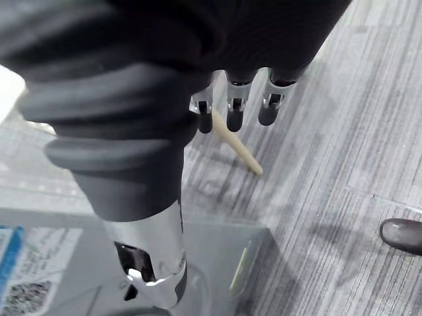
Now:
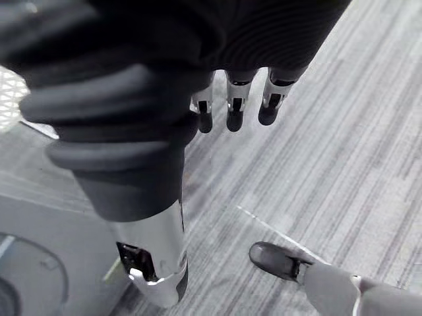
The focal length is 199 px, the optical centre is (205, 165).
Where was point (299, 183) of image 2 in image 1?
[419, 145]
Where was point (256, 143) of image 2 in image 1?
[346, 112]
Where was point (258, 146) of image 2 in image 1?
[350, 115]
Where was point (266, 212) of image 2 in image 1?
[387, 188]
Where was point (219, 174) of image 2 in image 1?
[309, 156]
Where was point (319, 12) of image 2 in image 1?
on the gripper
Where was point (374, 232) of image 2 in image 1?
out of view
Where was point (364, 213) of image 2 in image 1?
out of view
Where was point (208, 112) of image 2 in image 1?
on the gripper
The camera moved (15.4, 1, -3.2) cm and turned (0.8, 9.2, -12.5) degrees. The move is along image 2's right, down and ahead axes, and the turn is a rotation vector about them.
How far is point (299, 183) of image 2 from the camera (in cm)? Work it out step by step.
In image 1: (419, 145)
Lens distortion: too large to triangulate
Estimated depth ≈ 55.9 cm
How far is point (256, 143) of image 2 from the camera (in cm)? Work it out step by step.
In image 1: (346, 112)
Lens distortion: small
Corrected for the turn = (346, 112) rotated by (-0.8, -9.2, 12.5) degrees = (309, 145)
Shift in x = 309 - 256 = 53 px
Pixels from centre = 309 - 205 = 104 px
Depth = (focal length * move right - pixels from centre * move ahead) / shift = (199 * 15.4 - 104 * (-3.2)) / 53 = (3064.6 - (-332.8)) / 53 = 3397.4 / 53 = 64.1 cm
